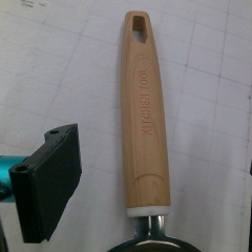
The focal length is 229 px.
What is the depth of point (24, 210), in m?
0.06
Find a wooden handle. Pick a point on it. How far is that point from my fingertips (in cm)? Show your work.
Where the fingertips would meet: at (163, 140), depth ~ 11.4 cm
Wooden handle: at (144, 110), depth ~ 11.7 cm
Ahead = object depth - fingertip depth = 11.7 - 11.4 = 0.3 cm
Right of the fingertips ~ -0.9 cm
Down from the fingertips ~ -1.5 cm
Distance = sqrt(ahead**2 + right**2 + down**2) = sqrt(0.3**2 + (-0.9)**2 + (-1.5)**2) = 1.8 cm
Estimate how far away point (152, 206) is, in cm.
10.3
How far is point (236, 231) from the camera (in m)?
0.12
